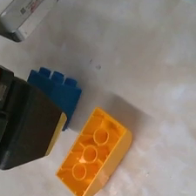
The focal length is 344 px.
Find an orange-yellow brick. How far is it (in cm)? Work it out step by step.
Position in the image: (92, 154)
Edge pixels: (71, 191), (117, 120)
Size in the image = sqrt((117 - 71)^2 + (191 - 120)^2) = 85 px
Physical size: about 6.4 cm
Depth = focal length * physical size / size in the image = 344 * 6.4 / 85 = 25.9 cm
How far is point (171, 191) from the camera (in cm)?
23.2
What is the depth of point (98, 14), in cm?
28.0
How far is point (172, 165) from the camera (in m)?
0.232
